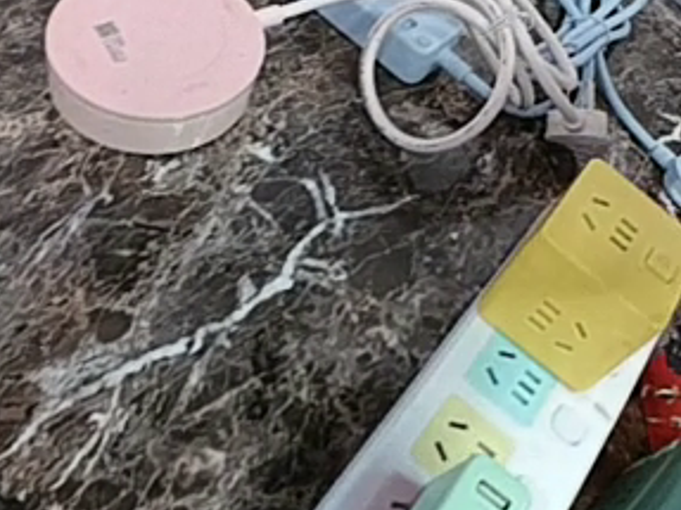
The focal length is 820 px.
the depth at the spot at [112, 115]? Maybe 0.337 meters.
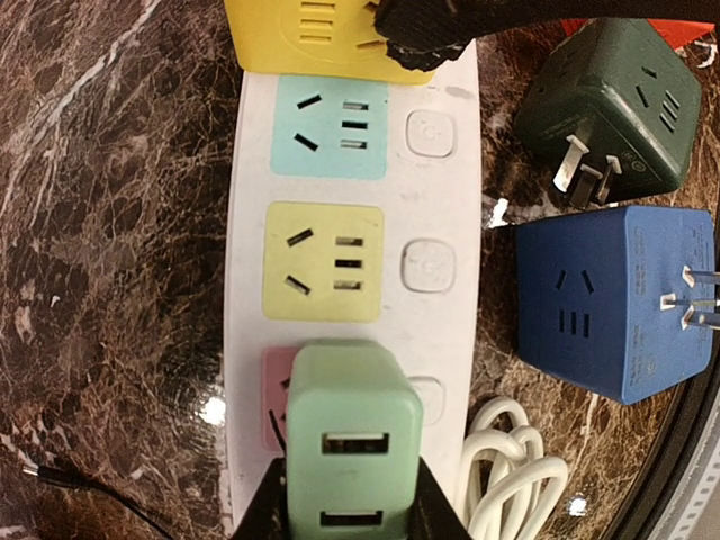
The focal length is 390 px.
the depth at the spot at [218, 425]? Maybe 0.137 meters.
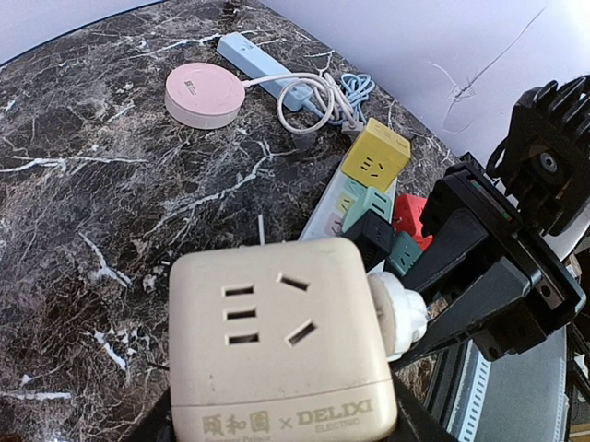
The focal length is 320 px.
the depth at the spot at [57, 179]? Maybe 0.257 meters.
